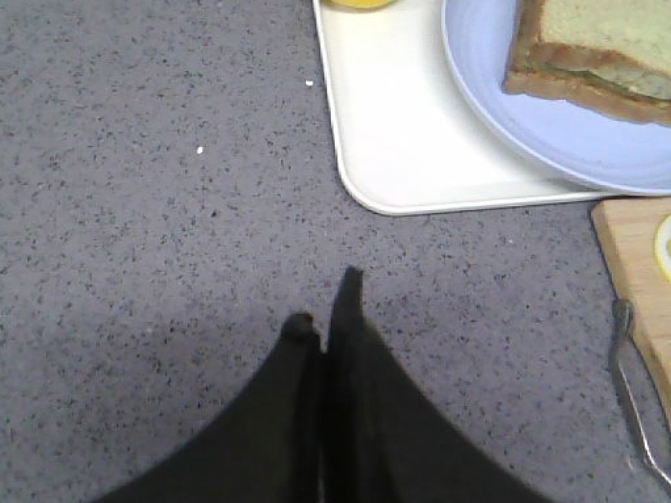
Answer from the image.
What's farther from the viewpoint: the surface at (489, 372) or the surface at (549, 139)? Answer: surface at (549, 139)
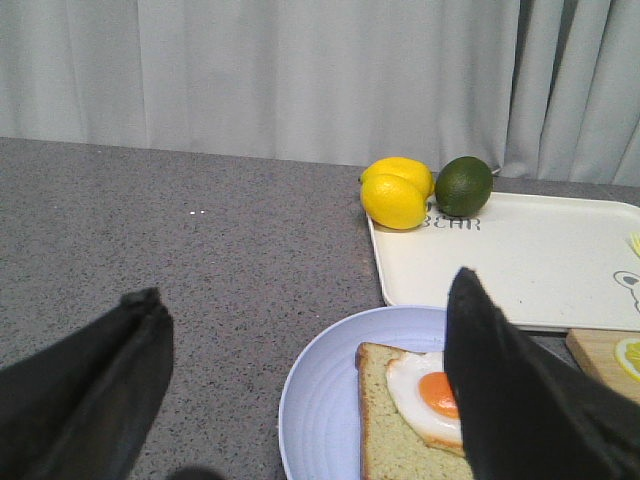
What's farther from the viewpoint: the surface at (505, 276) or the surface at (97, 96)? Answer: surface at (97, 96)
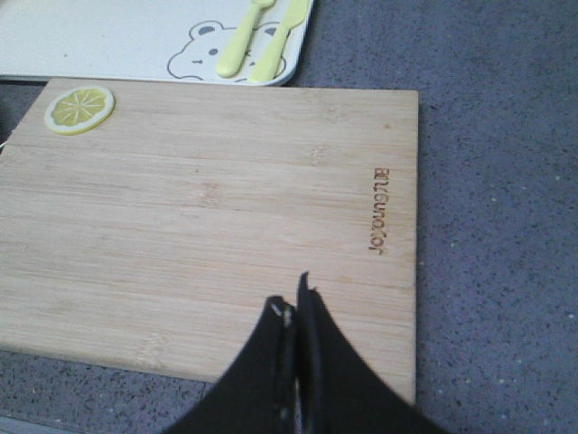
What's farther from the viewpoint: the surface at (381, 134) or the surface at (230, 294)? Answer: surface at (381, 134)
